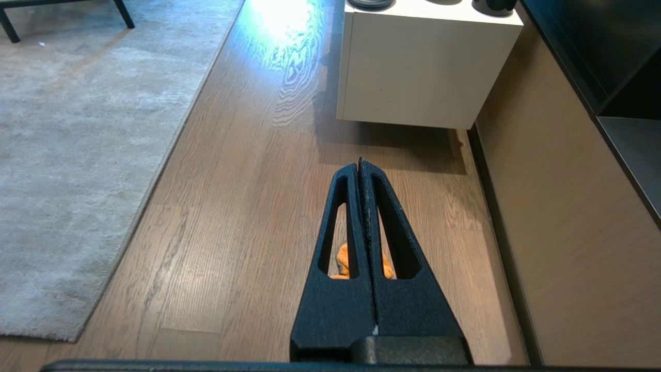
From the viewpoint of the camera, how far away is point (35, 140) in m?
0.952

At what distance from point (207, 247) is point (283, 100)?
570mm

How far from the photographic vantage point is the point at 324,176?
0.935m

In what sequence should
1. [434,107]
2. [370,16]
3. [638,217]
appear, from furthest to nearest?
[434,107]
[370,16]
[638,217]

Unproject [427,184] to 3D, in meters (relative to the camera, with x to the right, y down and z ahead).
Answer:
(0.285, -0.003, 0.939)

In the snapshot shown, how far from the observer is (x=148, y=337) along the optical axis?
0.660 m

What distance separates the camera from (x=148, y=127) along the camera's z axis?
1005 mm

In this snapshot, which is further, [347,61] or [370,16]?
[347,61]

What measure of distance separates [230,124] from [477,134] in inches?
30.18

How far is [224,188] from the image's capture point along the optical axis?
889 mm

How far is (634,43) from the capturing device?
0.502 metres

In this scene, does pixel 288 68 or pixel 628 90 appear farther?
pixel 288 68

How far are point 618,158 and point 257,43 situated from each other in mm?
1230

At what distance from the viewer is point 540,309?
645 millimetres

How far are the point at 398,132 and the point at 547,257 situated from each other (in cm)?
57.4

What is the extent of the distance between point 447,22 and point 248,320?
0.764 meters

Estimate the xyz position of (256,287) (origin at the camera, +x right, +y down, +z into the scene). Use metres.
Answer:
(-0.160, 0.225, 0.732)

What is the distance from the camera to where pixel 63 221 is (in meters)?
0.800

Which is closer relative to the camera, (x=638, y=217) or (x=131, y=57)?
(x=638, y=217)

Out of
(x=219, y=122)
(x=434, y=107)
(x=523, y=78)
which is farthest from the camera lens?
(x=219, y=122)

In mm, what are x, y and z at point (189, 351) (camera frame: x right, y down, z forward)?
(-276, 330, 648)

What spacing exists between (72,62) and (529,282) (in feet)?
5.183

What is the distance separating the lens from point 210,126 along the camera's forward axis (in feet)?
3.371
